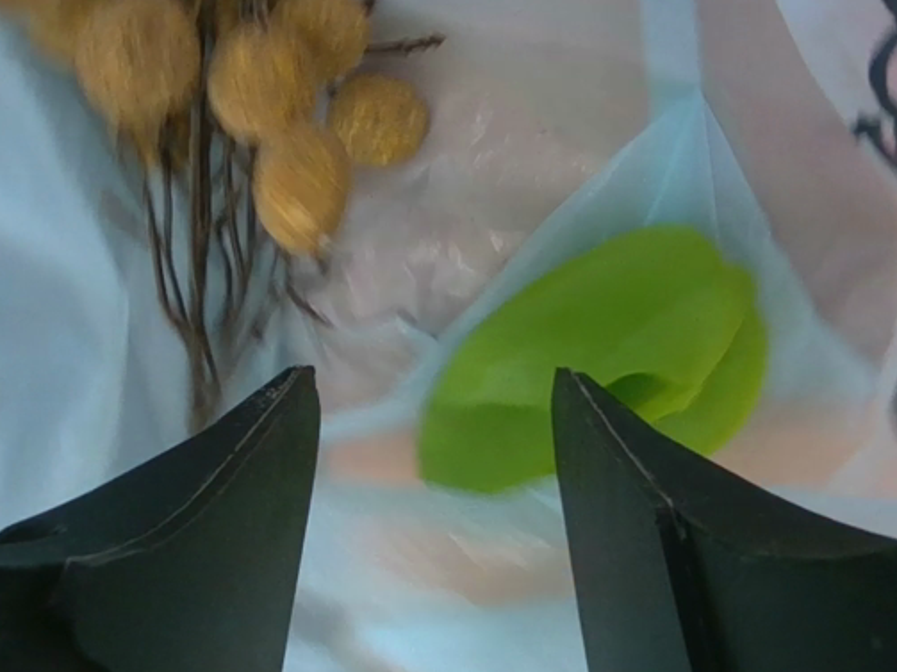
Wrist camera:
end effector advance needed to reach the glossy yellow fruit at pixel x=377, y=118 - 7.1 centimeters
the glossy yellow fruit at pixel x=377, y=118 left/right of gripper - Left
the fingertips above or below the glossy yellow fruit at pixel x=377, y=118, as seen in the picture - Below
